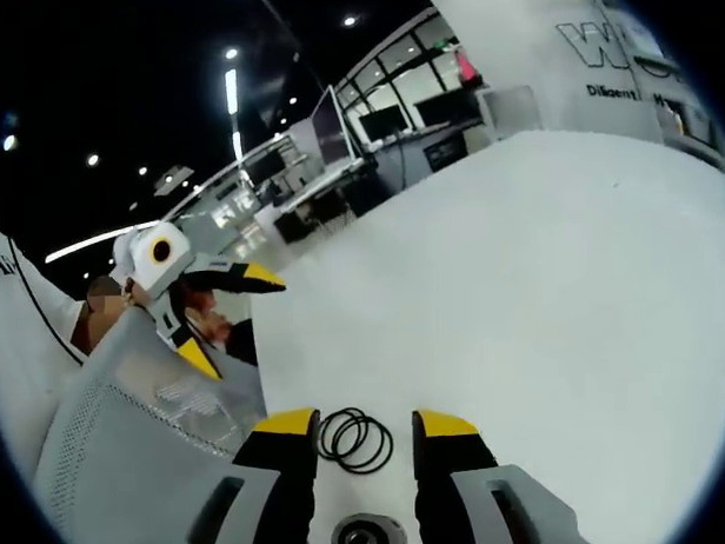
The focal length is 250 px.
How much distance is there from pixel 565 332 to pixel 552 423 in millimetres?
74

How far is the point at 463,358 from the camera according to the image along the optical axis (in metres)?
0.173

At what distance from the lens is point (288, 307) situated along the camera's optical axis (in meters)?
0.377

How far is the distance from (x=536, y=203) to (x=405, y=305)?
26.2 centimetres

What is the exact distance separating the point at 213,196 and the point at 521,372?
19.134 ft

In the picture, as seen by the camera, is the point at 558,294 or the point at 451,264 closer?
the point at 558,294

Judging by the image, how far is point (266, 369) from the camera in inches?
10.69

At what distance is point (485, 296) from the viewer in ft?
0.701

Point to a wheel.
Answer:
(367, 535)

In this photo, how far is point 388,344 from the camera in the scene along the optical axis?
8.77 inches

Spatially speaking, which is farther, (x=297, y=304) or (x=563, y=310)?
(x=297, y=304)

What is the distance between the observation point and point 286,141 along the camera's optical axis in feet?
15.358

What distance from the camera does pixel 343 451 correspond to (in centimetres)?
14.9

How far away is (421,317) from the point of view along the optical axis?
0.232 m

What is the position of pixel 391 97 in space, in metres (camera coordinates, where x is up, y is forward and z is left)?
(2.783, 3.210, -0.441)

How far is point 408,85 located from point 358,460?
3.953 m

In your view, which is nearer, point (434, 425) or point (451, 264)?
point (434, 425)

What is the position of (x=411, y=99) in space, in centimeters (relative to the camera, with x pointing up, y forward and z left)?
(257.2, 298.7, -70.5)
